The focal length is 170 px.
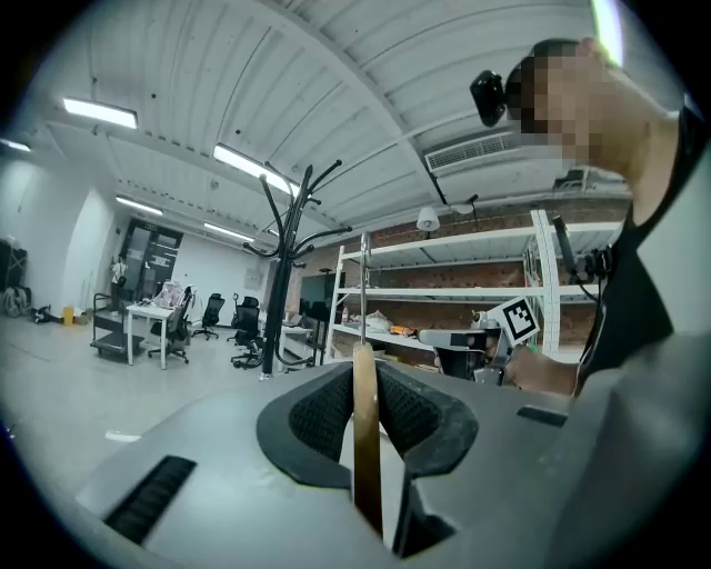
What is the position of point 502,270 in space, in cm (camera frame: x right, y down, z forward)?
(148.7, -12.7, 140.5)

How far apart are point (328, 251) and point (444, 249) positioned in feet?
8.12

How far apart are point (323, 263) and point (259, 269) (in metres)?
3.12

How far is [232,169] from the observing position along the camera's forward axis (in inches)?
70.00

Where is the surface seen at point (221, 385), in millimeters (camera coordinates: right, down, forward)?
(-1738, 1309, 1600)

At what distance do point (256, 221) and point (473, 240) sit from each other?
4198 mm

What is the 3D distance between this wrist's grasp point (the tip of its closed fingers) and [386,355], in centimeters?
212.9

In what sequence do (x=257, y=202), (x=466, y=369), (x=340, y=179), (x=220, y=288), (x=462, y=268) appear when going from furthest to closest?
1. (x=220, y=288)
2. (x=257, y=202)
3. (x=340, y=179)
4. (x=462, y=268)
5. (x=466, y=369)

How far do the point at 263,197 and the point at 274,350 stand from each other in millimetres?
2594

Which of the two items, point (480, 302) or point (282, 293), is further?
point (480, 302)

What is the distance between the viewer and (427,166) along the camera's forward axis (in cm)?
152.2

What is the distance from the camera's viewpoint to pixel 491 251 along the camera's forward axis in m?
1.31

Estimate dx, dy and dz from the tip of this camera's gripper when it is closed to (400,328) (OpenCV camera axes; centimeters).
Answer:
(41.6, 39.6, 148.9)

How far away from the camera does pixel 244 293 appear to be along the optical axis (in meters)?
4.84

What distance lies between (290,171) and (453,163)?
197.1 centimetres

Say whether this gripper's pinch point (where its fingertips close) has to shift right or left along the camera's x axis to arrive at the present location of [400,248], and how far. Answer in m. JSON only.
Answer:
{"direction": "right", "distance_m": 0.404}

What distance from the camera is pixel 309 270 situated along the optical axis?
3.78m

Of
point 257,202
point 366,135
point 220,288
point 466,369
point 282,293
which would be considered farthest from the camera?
point 220,288

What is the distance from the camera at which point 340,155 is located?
5.412 feet

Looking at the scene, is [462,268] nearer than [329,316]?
Yes

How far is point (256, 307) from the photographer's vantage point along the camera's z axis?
291.7cm

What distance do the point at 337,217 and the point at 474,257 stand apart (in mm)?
2439

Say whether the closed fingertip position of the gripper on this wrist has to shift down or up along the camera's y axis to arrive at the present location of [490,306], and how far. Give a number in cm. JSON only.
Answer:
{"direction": "down", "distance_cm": 18.1}

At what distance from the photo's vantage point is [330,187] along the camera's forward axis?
2.26m

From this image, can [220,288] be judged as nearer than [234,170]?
No

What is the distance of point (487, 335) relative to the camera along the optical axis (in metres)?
0.23

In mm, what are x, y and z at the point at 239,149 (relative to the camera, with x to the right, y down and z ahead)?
(-1463, -1658, 1491)
